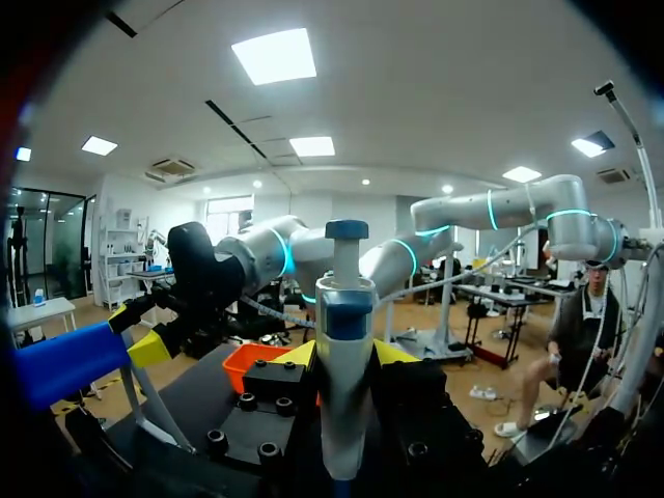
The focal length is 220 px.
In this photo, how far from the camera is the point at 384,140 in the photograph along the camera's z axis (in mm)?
2749

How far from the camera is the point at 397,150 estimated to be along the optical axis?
3065mm

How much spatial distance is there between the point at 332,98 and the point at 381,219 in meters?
3.790

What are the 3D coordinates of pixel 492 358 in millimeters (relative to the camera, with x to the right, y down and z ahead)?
(1589, 1051, 1775)

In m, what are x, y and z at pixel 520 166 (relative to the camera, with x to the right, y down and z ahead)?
(3.071, -1.615, 2.628)

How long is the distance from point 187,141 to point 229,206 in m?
3.397

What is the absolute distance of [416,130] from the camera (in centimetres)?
234.9

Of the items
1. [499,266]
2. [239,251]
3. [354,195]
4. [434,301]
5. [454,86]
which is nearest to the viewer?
[239,251]

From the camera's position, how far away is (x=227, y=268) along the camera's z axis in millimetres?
240

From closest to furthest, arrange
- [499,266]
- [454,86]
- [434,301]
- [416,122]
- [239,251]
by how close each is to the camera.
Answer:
[239,251]
[454,86]
[416,122]
[499,266]
[434,301]

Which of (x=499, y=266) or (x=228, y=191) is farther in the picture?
(x=228, y=191)

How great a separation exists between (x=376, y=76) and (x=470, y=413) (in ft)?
9.303

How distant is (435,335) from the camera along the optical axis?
2.315 m

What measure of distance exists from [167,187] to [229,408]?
5.292 m

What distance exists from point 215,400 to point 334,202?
5239 mm

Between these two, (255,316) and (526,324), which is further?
(526,324)

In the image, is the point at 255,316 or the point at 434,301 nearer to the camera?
the point at 255,316

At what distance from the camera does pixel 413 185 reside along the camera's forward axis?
14.606ft

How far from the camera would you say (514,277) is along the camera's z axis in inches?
130.38

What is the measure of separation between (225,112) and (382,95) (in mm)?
1698

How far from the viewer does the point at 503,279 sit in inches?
129.85

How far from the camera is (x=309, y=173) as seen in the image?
12.901 ft

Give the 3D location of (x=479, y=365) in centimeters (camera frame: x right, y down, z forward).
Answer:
(141.6, 109.7, 176.4)
